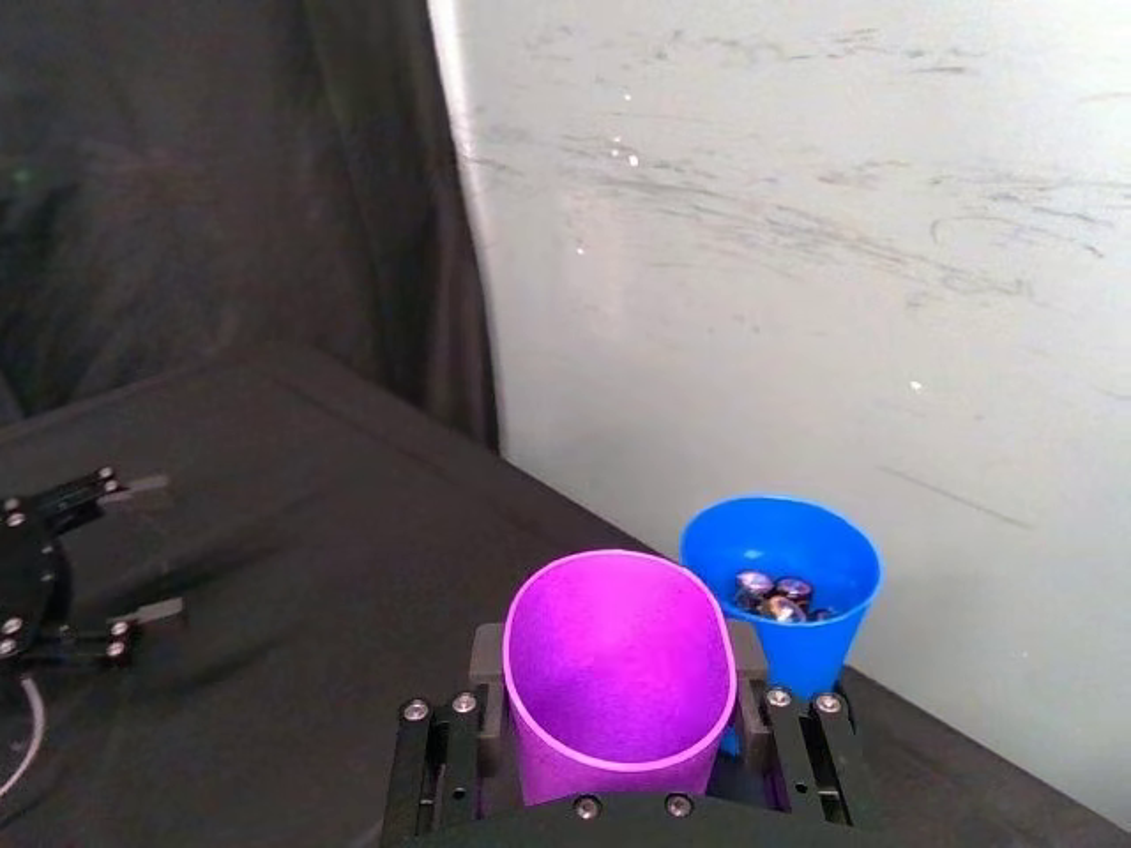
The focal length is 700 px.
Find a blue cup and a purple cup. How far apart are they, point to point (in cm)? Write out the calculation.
Blue cup: pixel (780, 537), depth ≈ 25.5 cm
Purple cup: pixel (619, 661), depth ≈ 17.2 cm
Difference in the image plane ≈ 6.8 cm
Depth difference = 25.5 - 17.2 = 8.3 cm
Distance = √(difference in the image plane² + depth difference²) = √(6.8² + 8.3²) = 10.7 cm
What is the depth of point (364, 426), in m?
0.638
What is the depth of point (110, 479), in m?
0.371
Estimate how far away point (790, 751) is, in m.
0.130
